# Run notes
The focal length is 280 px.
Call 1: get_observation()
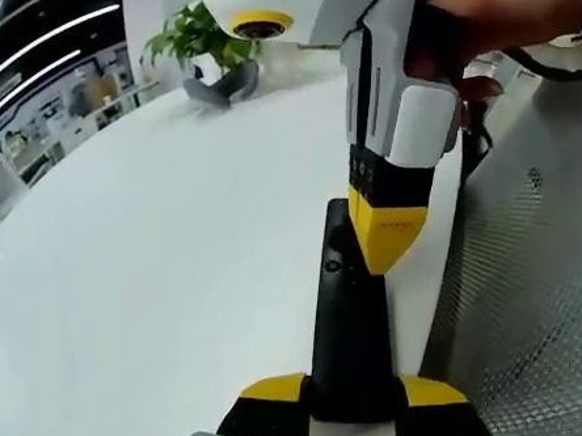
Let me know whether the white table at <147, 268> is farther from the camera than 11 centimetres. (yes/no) Yes.
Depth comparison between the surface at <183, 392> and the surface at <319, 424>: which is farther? The surface at <183, 392>.
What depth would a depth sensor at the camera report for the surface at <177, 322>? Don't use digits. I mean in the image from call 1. Sixteen centimetres.
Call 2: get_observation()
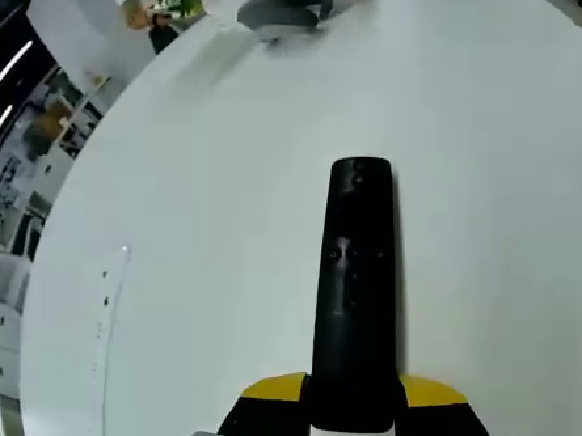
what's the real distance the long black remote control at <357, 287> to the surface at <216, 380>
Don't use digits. Twelve centimetres.
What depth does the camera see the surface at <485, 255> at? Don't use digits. Twelve centimetres.
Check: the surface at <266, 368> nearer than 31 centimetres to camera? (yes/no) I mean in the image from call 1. Yes.
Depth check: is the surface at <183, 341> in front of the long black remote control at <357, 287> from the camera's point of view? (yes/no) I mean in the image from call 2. No.
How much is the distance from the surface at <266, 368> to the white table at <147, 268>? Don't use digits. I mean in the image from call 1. Fourteen centimetres.
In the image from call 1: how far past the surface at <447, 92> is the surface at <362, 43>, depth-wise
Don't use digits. Three centimetres.
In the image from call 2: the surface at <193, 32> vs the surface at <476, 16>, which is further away The surface at <193, 32>.
